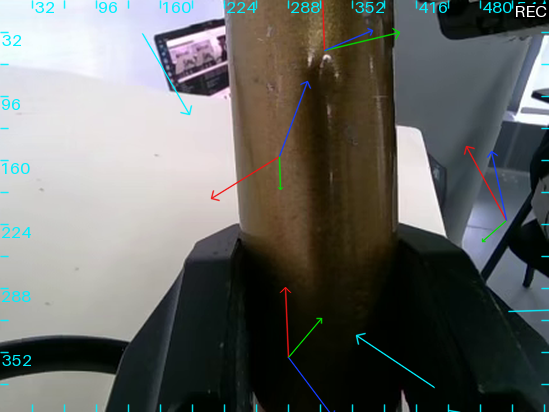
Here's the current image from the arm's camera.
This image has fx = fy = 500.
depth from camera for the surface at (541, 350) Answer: 6.2 centimeters
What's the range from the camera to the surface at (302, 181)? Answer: 7.4 centimeters
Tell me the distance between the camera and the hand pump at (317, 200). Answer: 7.4 centimeters
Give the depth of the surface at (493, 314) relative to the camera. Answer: 6.5 centimeters
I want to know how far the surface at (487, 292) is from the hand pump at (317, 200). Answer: 2.6 centimeters
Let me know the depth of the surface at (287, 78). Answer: 7.2 centimeters
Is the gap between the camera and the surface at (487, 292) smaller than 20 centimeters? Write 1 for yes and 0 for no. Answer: 1
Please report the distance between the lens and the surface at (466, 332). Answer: 6.3 centimeters
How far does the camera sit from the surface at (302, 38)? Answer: 7.0 centimeters
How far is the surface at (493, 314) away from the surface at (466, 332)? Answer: 0.6 centimeters
